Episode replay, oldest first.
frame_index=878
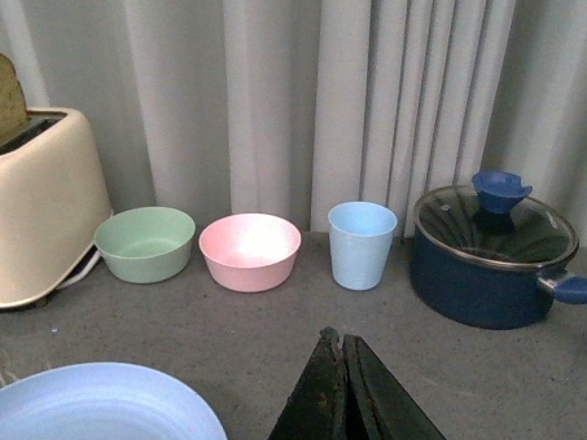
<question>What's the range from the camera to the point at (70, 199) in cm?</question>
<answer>about 57.4 cm</answer>
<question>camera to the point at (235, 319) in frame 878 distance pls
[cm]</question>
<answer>about 53.9 cm</answer>
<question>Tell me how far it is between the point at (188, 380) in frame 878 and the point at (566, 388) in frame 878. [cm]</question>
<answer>about 34.3 cm</answer>
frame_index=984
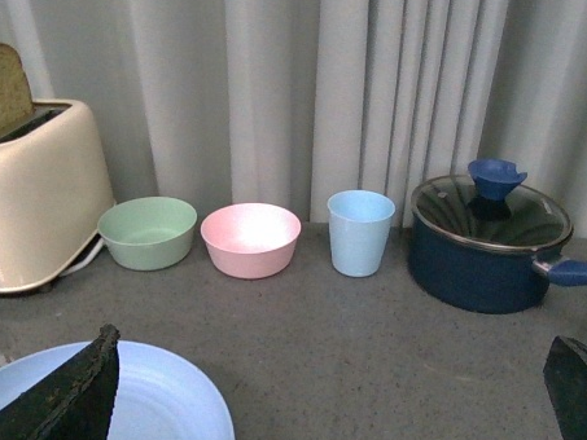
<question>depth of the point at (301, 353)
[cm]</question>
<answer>about 48.0 cm</answer>
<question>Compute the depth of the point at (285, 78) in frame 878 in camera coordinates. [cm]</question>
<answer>about 60.0 cm</answer>
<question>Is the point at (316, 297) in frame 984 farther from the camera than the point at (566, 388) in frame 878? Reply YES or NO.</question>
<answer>YES</answer>
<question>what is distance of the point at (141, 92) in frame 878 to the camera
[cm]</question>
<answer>about 61.6 cm</answer>
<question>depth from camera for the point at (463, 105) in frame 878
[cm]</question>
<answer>about 58.7 cm</answer>
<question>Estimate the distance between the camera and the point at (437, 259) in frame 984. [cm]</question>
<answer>about 54.1 cm</answer>
